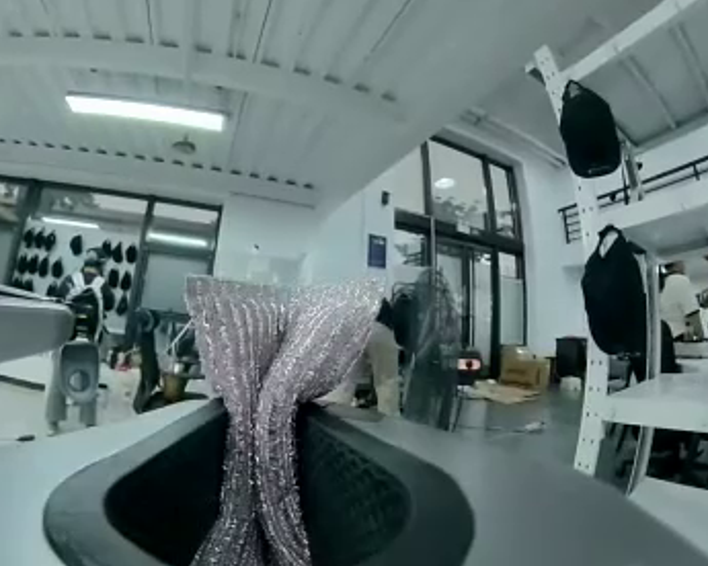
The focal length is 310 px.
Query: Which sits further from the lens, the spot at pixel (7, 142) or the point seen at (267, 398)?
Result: the spot at pixel (7, 142)
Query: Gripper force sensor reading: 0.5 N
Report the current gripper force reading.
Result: 0.5 N
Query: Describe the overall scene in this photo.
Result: A sparkly, ribbed piece of silvery-pink fabric stands up in front of the camera, above a dark opening with a smooth rim. Behind it is a bright indoor workspace with a white ribbed ceiling, large dark-framed windows and white metal shelving. Black bags hang from the shelving, and a few people are in the background.
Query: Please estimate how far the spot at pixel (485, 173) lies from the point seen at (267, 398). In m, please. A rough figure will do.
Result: 6.5 meters
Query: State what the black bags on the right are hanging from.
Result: The black bags are hanging from the white metal shelving frame.
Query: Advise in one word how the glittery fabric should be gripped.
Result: Gently
